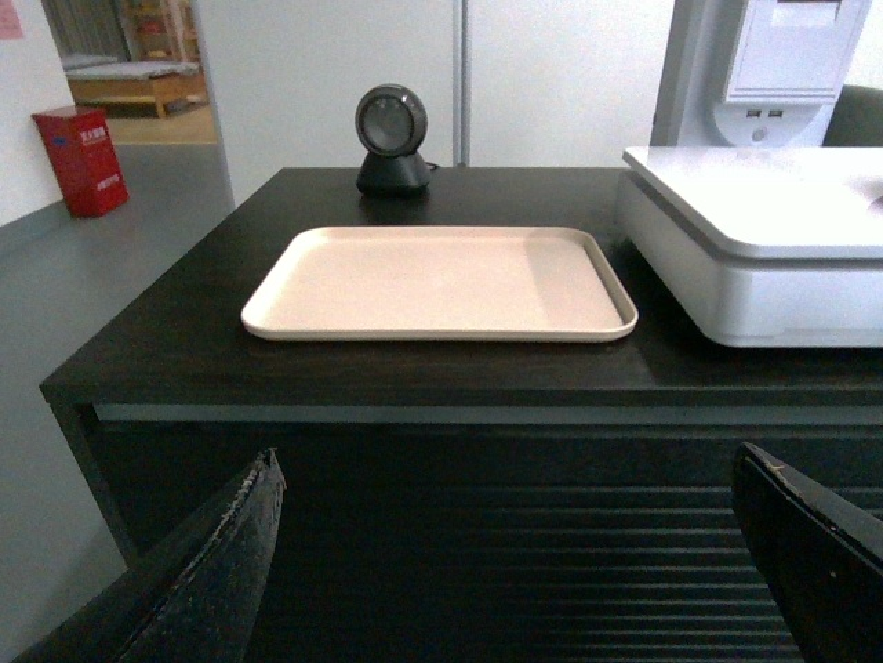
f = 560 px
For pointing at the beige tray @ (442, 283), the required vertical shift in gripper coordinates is down.
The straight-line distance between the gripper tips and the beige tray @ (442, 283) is 40.5 centimetres.
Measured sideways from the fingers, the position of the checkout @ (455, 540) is 0.7 centimetres to the left.
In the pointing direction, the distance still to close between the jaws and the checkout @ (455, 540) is 21.3 centimetres.
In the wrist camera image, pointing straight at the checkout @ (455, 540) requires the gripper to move down.
